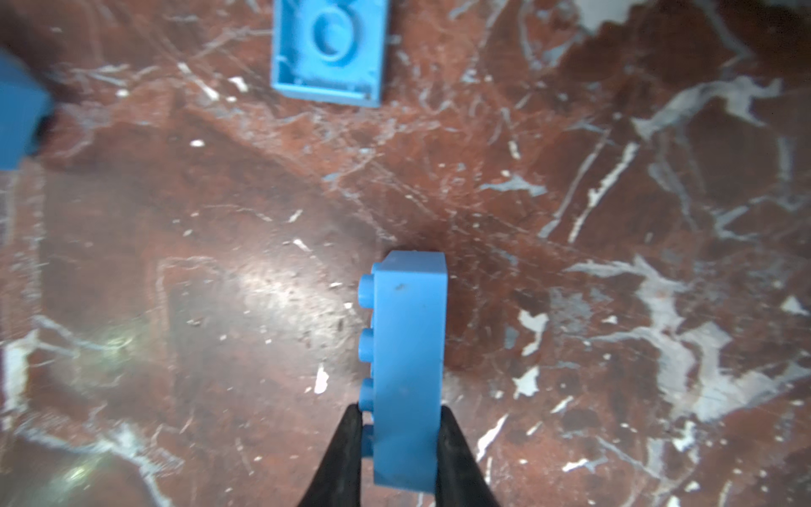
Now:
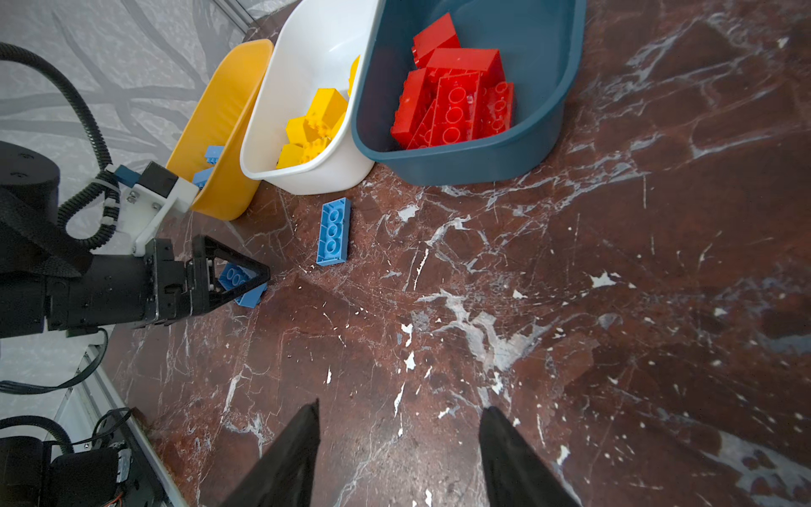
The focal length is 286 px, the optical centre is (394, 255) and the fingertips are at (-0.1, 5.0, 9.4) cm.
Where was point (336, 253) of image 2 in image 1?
[346, 68]
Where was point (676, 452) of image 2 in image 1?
out of view
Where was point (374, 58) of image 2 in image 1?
out of view
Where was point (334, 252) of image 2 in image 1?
[340, 65]
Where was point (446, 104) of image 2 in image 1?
out of view
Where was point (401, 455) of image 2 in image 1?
out of view
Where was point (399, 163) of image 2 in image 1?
out of view
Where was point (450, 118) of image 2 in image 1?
out of view
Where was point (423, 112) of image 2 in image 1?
out of view
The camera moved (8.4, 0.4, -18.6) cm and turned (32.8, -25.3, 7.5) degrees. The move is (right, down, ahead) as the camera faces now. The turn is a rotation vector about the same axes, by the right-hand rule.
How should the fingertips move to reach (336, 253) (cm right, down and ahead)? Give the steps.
Match in image 1: (346, 68)
Lens distortion: small
Corrected for the turn = (346, 68) rotated by (-32.8, 25.3, -7.5) degrees = (465, 252)
Disparity in x = 465 − 336 = 129 px
Pixels from centre = 465 − 394 = 71 px
Depth = (focal length × move right − pixels from centre × move ahead) / disparity = (286 × 8.4 − 71 × (-18.6)) / 129 = (2402.4 − (-1320.6)) / 129 = 3723 / 129 = 28.9 cm
Right of the camera = (x − centre x) × depth / focal length = (336 − 394) × 28.9 / 286 = -5.9 cm
Down from the camera = (y − centre y) × depth / focal length = (253 − 255) × 28.9 / 286 = -0.2 cm
Offset = (right, down, depth) − fingertips = (-5.9, -0.2, 28.9) − (-0.1, 5.0, 9.4) = (-5.8, -5.2, 19.5) cm
Between the fingers? no
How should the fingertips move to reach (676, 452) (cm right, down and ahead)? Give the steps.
Match in image 1: out of view, so can't triangulate
Depth by eye ≈ 14.4 cm
Right of the camera ≈ 14.2 cm
Down from the camera ≈ 9.3 cm
Offset = (right, down, depth) − fingertips = (14.2, 9.3, 14.4) − (-0.1, 5.0, 9.4) = (14.3, 4.3, 5.0) cm
Between the fingers? no
